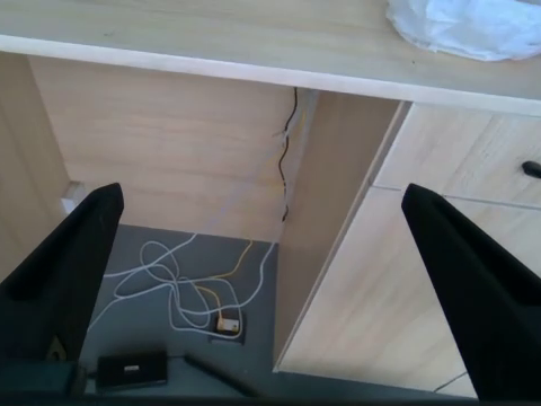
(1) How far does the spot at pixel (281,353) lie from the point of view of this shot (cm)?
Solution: approximately 100.5 cm
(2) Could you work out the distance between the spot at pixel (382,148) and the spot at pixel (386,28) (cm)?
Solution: approximately 15.8 cm
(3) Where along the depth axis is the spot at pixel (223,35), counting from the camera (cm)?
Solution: approximately 43.7 cm
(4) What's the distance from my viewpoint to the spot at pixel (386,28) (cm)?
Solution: approximately 50.4 cm
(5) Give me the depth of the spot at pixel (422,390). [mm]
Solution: approximately 1116 mm
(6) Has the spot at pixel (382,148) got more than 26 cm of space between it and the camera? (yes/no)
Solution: yes
